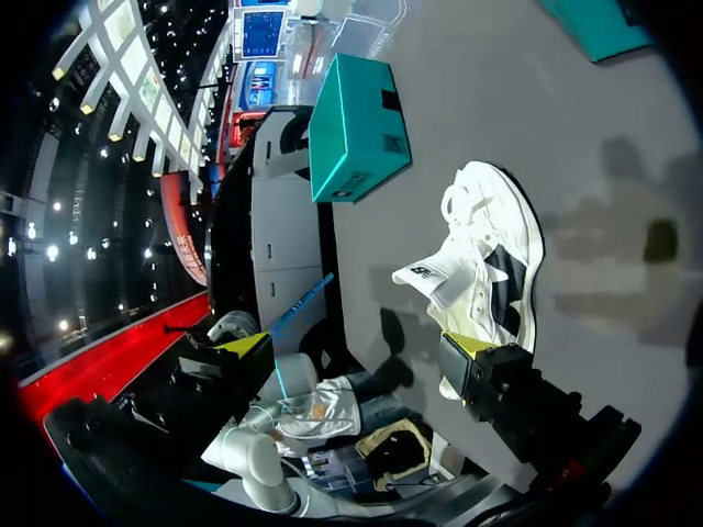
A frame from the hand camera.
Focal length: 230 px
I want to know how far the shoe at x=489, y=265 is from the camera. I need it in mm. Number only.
214
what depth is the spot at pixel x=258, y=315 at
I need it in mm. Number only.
2384
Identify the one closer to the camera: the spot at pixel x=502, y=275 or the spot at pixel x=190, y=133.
spot at pixel x=502, y=275
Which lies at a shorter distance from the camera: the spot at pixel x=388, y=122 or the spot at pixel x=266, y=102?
spot at pixel x=388, y=122
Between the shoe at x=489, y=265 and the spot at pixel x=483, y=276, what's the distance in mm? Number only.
21
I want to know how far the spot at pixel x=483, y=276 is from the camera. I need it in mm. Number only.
202
